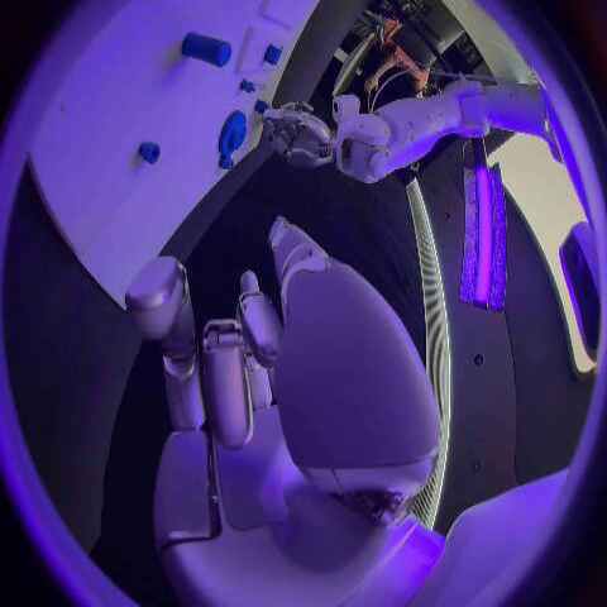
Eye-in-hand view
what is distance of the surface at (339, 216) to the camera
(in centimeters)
Somewhere near 114.6 cm.
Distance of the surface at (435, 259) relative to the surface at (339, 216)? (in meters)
My estimate is 1.336 m.
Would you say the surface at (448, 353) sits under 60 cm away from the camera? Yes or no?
No
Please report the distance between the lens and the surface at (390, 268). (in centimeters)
Close to 129.3 cm.
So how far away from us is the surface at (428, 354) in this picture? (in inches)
50.3 in from the camera.
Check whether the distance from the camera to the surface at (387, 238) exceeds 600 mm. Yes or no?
Yes
